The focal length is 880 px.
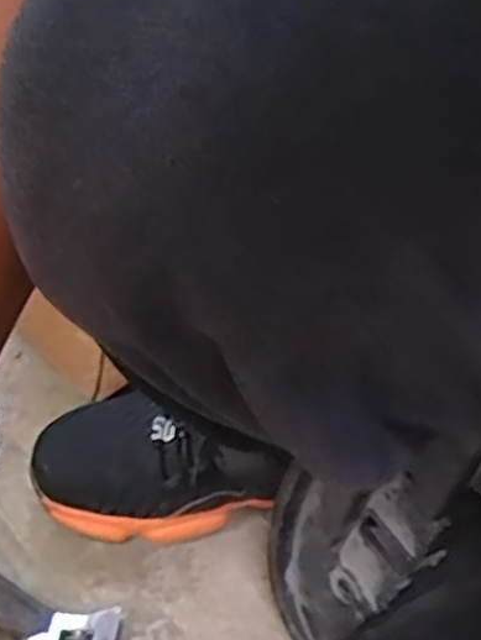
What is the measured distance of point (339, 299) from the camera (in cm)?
19.4

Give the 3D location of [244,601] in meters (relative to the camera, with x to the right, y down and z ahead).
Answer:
(0.002, 0.184, 0.568)

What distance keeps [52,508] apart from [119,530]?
47 millimetres

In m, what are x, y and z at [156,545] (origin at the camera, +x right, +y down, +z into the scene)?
(-0.057, 0.152, 0.586)

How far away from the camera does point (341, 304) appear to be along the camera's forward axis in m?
0.20

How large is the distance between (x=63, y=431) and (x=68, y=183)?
0.44 m

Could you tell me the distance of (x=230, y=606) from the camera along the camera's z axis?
56.5cm

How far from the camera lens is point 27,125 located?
0.565 ft

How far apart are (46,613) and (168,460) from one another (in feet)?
0.41

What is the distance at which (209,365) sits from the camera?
7.44 inches

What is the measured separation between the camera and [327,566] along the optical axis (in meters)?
0.50

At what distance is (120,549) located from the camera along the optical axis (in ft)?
1.91

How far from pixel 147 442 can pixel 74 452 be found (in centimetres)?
5.3

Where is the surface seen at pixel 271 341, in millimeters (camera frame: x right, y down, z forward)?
(7, 5, 191)

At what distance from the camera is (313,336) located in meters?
0.19

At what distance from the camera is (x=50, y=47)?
171 mm
